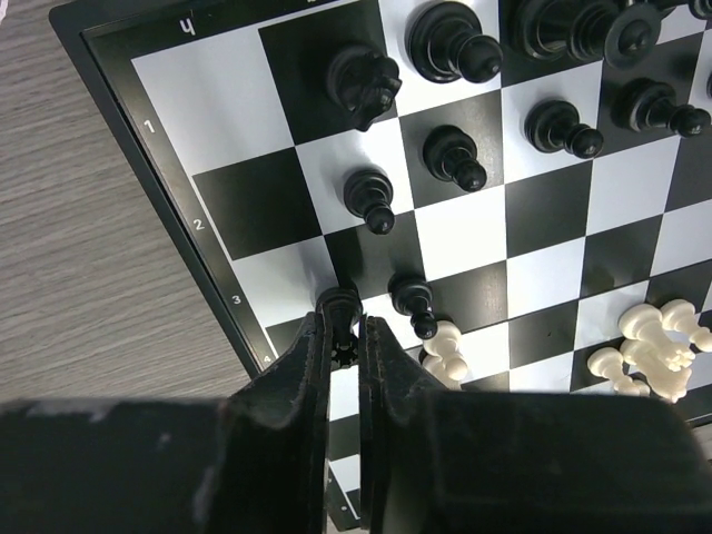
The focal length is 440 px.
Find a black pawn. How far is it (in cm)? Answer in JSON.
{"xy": [448, 149], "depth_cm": 12.8}
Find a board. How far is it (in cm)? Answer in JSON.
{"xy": [240, 150], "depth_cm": 12.6}
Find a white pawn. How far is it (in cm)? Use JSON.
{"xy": [641, 323], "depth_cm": 18.8}
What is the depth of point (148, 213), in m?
0.149
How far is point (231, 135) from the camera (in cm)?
12.3
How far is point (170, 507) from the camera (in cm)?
2.9
